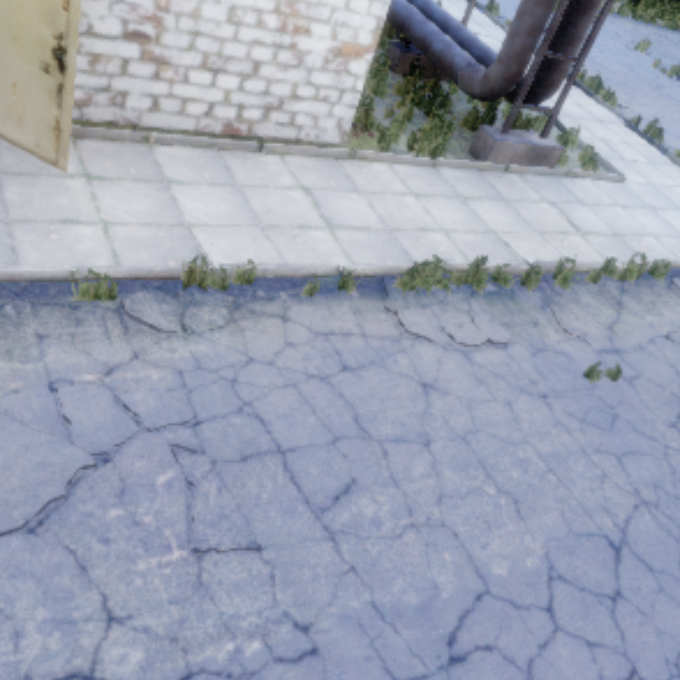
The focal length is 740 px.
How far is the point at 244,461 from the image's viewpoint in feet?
22.3

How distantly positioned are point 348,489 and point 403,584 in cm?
103

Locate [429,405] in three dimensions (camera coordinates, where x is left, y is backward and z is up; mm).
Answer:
(-1005, -8103, -728)

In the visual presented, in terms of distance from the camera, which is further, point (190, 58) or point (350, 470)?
point (190, 58)

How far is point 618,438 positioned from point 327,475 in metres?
3.85

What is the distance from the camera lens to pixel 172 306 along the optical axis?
26.6 ft

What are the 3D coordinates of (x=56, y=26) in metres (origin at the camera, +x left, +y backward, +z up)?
(2.87, -7.79, 3.21)

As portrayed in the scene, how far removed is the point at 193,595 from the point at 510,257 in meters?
7.46

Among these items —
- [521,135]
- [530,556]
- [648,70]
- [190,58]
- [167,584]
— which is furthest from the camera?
[648,70]

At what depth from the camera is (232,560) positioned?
600 centimetres

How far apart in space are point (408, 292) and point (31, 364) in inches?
183

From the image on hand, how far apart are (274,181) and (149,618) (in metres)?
6.96

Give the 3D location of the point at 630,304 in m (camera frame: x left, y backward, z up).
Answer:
(-4.59, -11.32, 0.56)

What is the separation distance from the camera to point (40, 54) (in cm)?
805

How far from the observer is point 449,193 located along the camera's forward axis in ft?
40.8

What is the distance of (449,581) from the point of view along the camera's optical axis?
21.1ft

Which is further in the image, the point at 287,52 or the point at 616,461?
the point at 287,52

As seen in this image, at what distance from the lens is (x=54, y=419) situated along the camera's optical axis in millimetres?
6546

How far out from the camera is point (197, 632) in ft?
18.0

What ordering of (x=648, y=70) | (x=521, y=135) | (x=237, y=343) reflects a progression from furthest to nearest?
(x=648, y=70), (x=521, y=135), (x=237, y=343)

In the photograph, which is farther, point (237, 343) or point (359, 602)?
point (237, 343)

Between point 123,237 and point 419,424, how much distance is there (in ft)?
13.4

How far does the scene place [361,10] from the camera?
11.1m
